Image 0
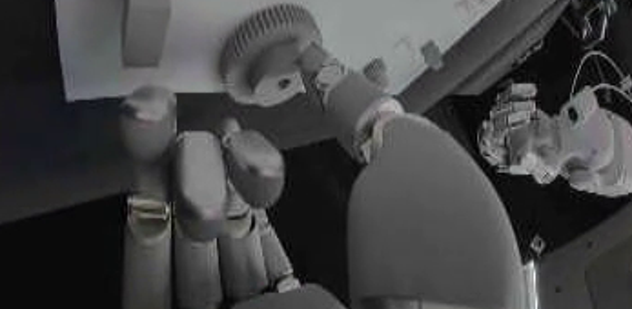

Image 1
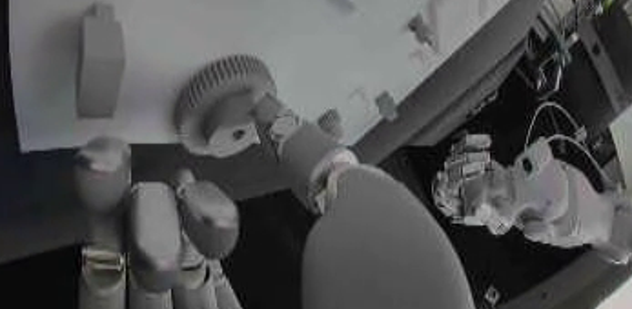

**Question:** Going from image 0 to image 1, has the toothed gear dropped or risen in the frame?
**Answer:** dropped

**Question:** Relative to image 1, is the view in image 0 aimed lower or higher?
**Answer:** lower

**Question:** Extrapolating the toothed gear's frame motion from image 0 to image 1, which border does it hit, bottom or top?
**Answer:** bottom

